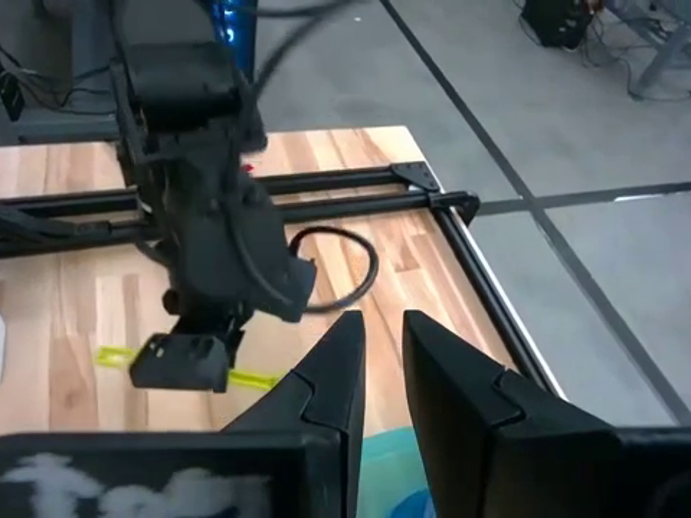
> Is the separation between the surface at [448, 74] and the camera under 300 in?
yes
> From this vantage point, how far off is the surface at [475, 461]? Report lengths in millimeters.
64 mm
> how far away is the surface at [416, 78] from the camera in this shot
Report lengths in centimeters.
262.5 cm
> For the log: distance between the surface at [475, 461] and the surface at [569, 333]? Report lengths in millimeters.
1823 mm
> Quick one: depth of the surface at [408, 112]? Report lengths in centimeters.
239.2 cm
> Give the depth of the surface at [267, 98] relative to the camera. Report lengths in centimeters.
222.6 cm
